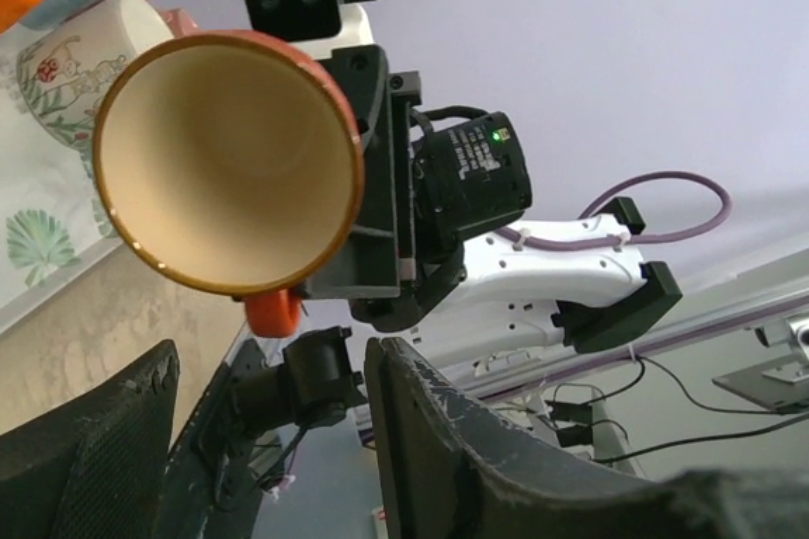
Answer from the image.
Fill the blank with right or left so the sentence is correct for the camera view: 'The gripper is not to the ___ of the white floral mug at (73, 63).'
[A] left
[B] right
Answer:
[A] left
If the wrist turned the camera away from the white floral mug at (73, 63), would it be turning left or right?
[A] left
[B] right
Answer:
[B] right
